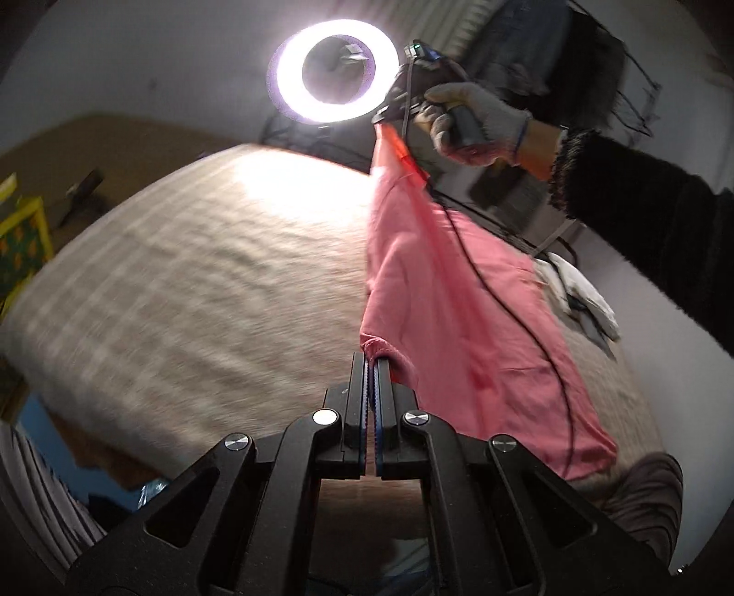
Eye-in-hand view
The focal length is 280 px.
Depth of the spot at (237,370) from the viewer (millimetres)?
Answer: It's 187 mm away.
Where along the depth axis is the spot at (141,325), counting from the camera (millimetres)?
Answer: Close to 180 mm.
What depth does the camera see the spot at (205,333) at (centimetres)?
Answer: Maybe 20 cm.
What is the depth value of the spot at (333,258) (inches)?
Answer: 14 in or so.
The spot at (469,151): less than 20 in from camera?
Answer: Yes
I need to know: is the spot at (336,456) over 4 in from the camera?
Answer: No
